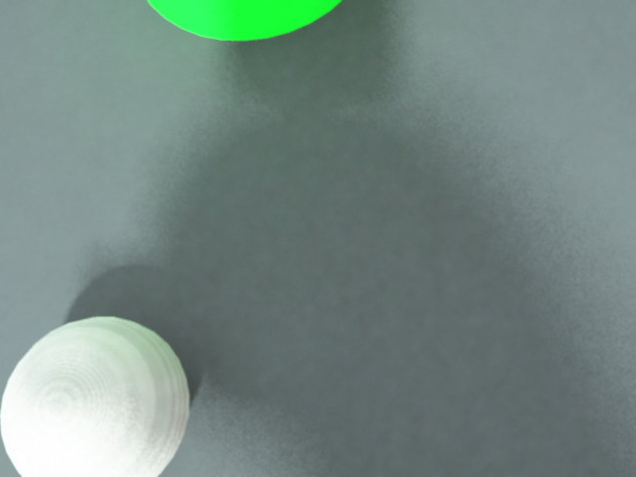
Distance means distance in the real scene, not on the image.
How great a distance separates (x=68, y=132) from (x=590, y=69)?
0.540 feet

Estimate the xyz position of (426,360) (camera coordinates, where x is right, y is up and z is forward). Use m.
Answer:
(0.029, -0.033, 0.153)

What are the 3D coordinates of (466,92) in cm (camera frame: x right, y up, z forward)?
(4.5, 4.5, 17.5)

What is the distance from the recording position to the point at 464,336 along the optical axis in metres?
0.155

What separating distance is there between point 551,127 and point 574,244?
3.6 centimetres

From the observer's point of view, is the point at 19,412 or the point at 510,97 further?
the point at 510,97

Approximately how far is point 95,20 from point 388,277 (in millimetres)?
133

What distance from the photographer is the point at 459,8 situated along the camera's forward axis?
18.4 cm

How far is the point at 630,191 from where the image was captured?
164mm

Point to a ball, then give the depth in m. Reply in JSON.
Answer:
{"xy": [95, 402], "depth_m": 0.113}

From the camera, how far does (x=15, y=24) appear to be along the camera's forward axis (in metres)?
0.191

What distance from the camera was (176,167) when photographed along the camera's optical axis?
0.173 meters

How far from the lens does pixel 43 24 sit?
0.624 ft

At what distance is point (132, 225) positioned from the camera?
6.61 inches

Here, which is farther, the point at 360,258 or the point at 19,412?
the point at 360,258

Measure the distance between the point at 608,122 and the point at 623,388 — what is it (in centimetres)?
7.6

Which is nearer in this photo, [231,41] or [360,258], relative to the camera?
[360,258]

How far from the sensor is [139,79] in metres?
0.182
